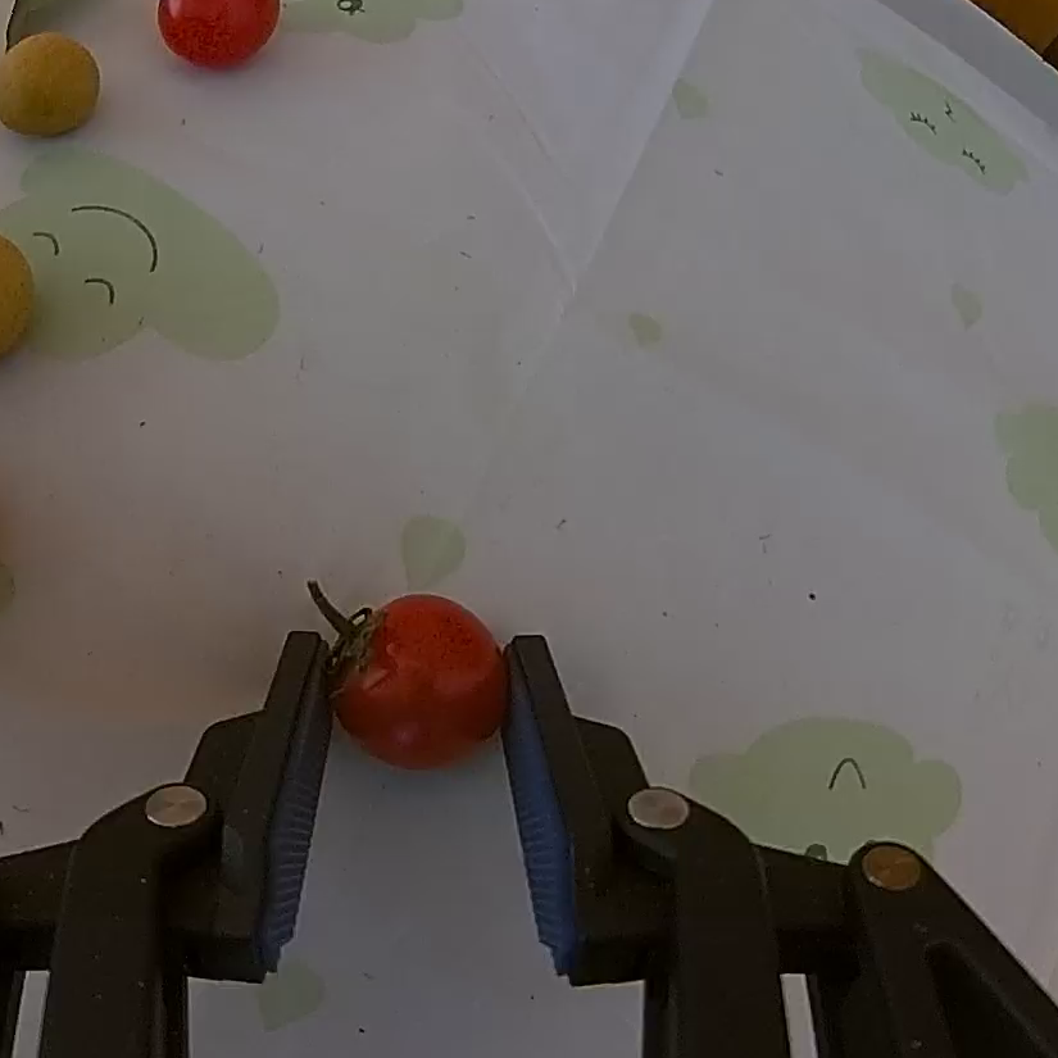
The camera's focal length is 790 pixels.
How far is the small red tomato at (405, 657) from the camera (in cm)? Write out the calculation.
Real span ~ 2.6 cm
Edges: (395, 767), (412, 594)
Span in pixels = sqrt((412 - 395)**2 + (767 - 594)**2) = 174 px
Depth = focal length * real span / span in pixels = 790 * 2.6 / 174 = 11.8 cm
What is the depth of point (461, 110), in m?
0.168
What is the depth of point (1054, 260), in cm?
18.5
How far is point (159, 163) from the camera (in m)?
0.155
